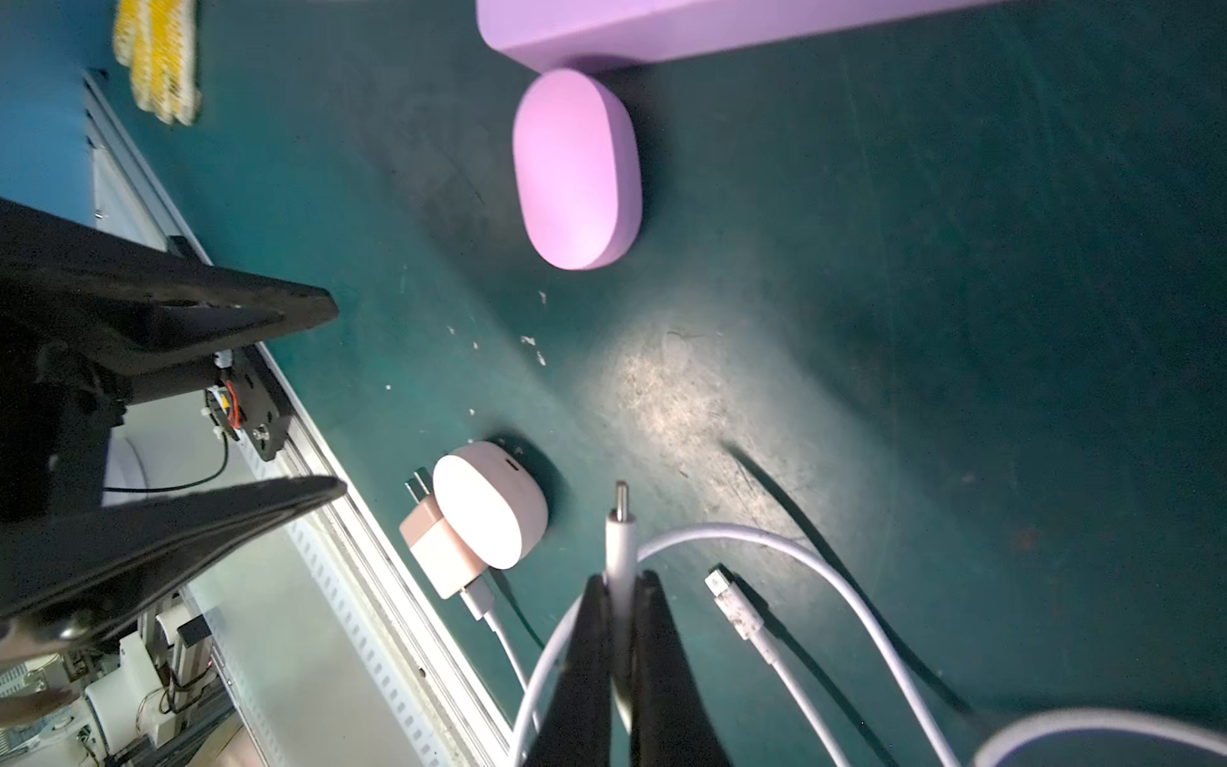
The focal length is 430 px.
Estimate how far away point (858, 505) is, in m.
0.14
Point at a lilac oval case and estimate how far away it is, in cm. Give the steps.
Location: (572, 137)
Edge pixels: (516, 177), (638, 160)
Size in pixels = √((638 − 516)² + (177 − 160)²) = 123 px
True size ≈ 4.4 cm
Distance = focal length × true size ÷ size in pixels = 430 × 4.4 ÷ 123 = 15.4 cm
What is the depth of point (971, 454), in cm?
12.2
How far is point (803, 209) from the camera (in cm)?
13.2
